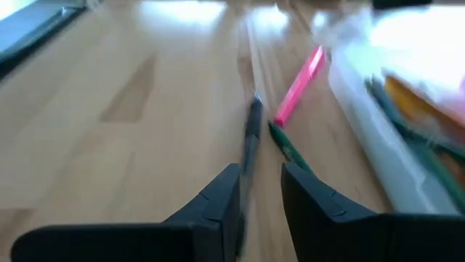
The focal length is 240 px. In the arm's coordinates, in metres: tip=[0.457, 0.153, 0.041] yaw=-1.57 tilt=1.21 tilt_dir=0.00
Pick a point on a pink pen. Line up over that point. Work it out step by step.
Pink pen: at (306, 76)
Spot straight below the gripper: (254, 220)
Gap right in the picture ≈ 0.058 m
Gap up in the picture ≈ 0.145 m
Picture right, in the arm's axes = (cos(yaw), sin(yaw)) = (cos(-1.57), sin(-1.57)) = (0.001, -1.000)
Picture up, in the arm's axes = (-sin(yaw), cos(yaw)) = (1.000, 0.001)
Move = gap right × picture right + gap up × picture up = 0.058 × (0.001, -1.000) + 0.145 × (1.000, 0.001) = (0.145, -0.058) m
New position = tip + move = (0.457, 0.153) + (0.145, -0.058) = (0.602, 0.095) m
Distance to move = √(0.145² + (-0.058)²) = 0.156 m
Lined up to begin with (within 0.02 m)? 0.156 ≥ 0.02, so no
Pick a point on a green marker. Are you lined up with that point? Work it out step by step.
Green marker: at (289, 151)
Spot straight below the gripper: (254, 220)
Gap right in the picture ≈ 0.027 m
Gap up in the picture ≈ 0.049 m
Picture right, in the arm's axes = (cos(yaw), sin(yaw)) = (cos(-1.57), sin(-1.57)) = (0.001, -1.000)
Picture up, in the arm's axes = (-sin(yaw), cos(yaw)) = (1.000, 0.001)
Move = gap right × picture right + gap up × picture up = 0.027 × (0.001, -1.000) + 0.049 × (1.000, 0.001) = (0.049, -0.027) m
New position = tip + move = (0.457, 0.153) + (0.049, -0.027) = (0.506, 0.126) m
Distance to move = √(0.049² + (-0.027)²) = 0.056 m
Lined up (within 0.02 m)? 0.056 ≥ 0.02, so no
